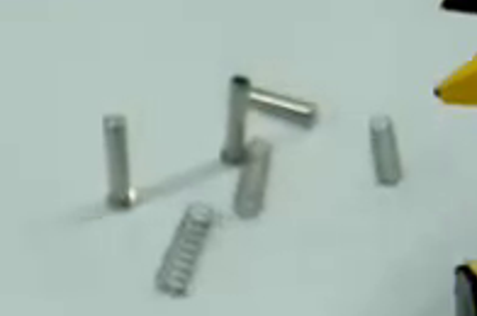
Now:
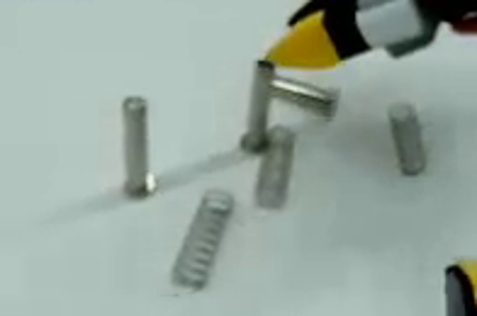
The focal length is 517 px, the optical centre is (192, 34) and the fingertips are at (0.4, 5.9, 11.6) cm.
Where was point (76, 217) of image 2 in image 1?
[65, 227]
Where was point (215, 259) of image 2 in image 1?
[196, 268]
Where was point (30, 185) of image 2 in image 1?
[21, 198]
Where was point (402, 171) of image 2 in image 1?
[379, 181]
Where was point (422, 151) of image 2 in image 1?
[398, 162]
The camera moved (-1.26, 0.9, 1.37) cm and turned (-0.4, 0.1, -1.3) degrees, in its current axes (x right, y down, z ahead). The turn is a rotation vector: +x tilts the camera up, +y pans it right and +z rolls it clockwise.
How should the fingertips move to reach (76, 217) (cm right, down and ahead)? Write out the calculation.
Same point in image 1: (65, 227)
Lens distortion: too large to triangulate
Depth ≈ 24.6 cm
Right of the camera ≈ -5.9 cm
Down from the camera ≈ 9.3 cm
Offset = (right, down, depth) − fingertips = (-5.9, 9.3, 24.6) − (0.4, 5.9, 11.6) = (-6.3, 3.4, 13.0) cm
Between the fingers? no
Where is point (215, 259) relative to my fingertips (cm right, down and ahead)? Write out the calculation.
Same point in image 1: (196, 268)
Lens distortion: too large to triangulate
Depth ≈ 22.9 cm
Right of the camera ≈ 1.1 cm
Down from the camera ≈ 10.7 cm
Offset = (right, down, depth) − fingertips = (1.1, 10.7, 22.9) − (0.4, 5.9, 11.6) = (0.7, 4.8, 11.3) cm
Between the fingers? no
